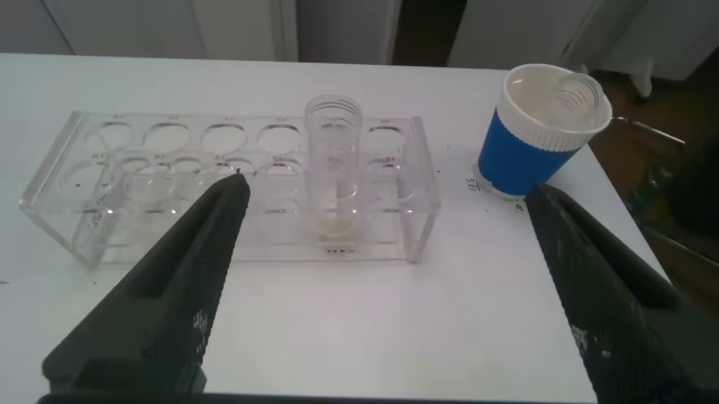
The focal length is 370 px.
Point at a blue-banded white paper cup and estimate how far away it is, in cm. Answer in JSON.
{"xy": [528, 147], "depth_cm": 26.0}
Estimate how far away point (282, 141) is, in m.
0.25
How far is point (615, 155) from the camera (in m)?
1.35
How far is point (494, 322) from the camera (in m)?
0.25
